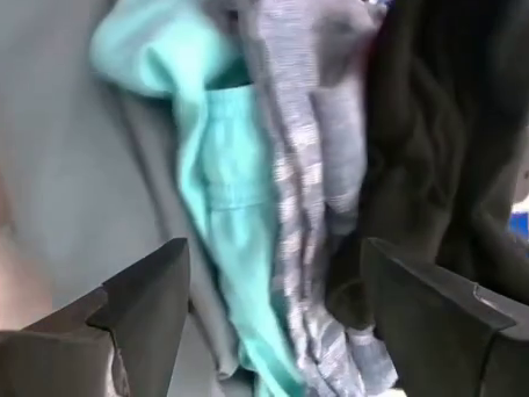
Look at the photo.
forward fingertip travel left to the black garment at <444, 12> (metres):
0.102
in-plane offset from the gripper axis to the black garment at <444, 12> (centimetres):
8.8 to the right, 7.6 up
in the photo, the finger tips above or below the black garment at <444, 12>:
below
